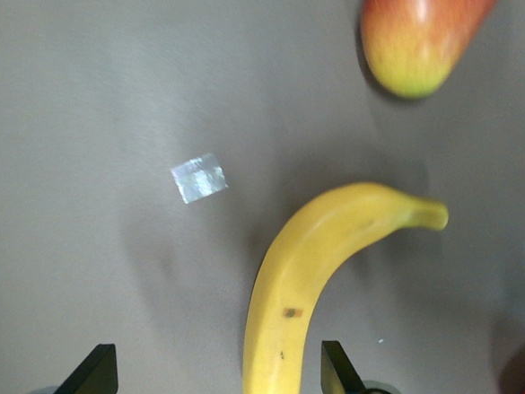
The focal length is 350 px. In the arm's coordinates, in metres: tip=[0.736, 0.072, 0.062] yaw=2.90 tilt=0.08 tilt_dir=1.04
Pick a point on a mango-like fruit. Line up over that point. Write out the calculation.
Mango-like fruit: pixel (415, 45)
Going straight down, the gripper lands at: (229, 294)
Offset right in the picture ~ 0.098 m
Offset up in the picture ~ 0.143 m
Picture right, in the arm's axes = (cos(yaw), sin(yaw)) = (cos(2.90), sin(2.90)) = (-0.971, 0.239)
Picture up, in the arm's axes = (-sin(yaw), cos(yaw)) = (-0.239, -0.971)
Move = offset right * picture right + offset up * picture up = 0.098 * (-0.971, 0.239) + 0.143 * (-0.239, -0.971) = (-0.129, -0.115) m
Target = tip + move = (0.736, 0.072) + (-0.129, -0.115) = (0.607, -0.043) m
Length of the move = sqrt((-0.129)**2 + (-0.115)**2) = 0.173 m
Lined up already (within 0.02 m)? 0.173 >= 0.02, so no
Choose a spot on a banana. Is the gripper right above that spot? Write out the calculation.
Banana: pixel (311, 297)
Going straight down, the gripper lands at: (229, 294)
Offset right in the picture ~ 0.049 m
Offset up in the picture ~ 0.012 m
Picture right, in the arm's axes = (cos(yaw), sin(yaw)) = (cos(2.90), sin(2.90)) = (-0.971, 0.239)
Picture up, in the arm's axes = (-sin(yaw), cos(yaw)) = (-0.239, -0.971)
Move = offset right * picture right + offset up * picture up = 0.049 * (-0.971, 0.239) + 0.012 * (-0.239, -0.971) = (-0.050, 0.000) m
Target = tip + move = (0.736, 0.072) + (-0.050, 0.000) = (0.686, 0.072) m
Length of the move = sqrt((-0.050)**2 + 0.000**2) = 0.050 m
Lined up (within 0.02 m)? 0.050 >= 0.02, so no
